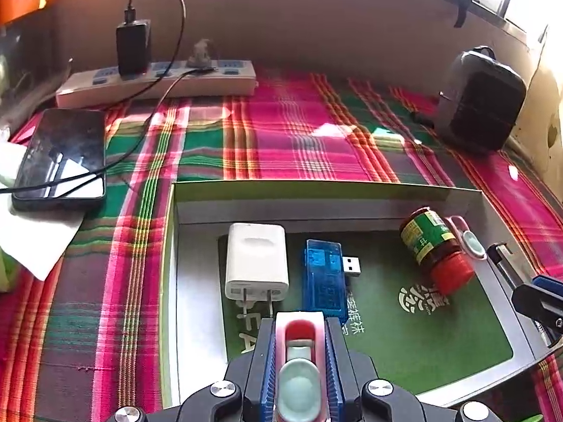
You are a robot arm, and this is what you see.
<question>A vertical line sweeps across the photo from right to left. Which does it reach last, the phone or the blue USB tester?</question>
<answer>the phone</answer>
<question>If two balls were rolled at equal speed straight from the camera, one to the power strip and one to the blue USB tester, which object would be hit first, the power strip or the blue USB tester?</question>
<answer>the blue USB tester</answer>
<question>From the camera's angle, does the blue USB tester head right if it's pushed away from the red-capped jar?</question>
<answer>no</answer>
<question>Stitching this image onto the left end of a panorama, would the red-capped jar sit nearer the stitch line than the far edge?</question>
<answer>yes</answer>
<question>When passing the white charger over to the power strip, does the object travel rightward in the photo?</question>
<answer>no</answer>
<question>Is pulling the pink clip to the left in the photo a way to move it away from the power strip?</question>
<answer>no</answer>
